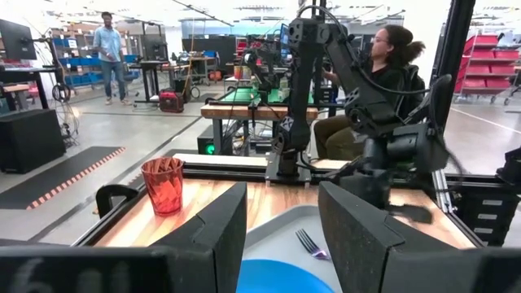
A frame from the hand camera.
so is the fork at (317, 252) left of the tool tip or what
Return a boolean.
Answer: false
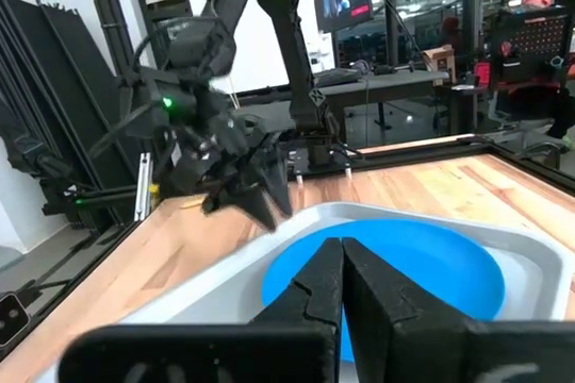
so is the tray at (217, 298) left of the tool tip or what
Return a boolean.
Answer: true
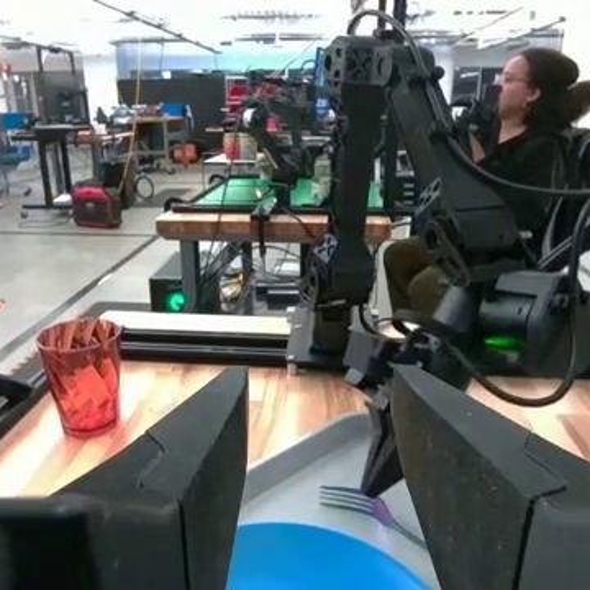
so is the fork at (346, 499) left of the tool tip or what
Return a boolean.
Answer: false
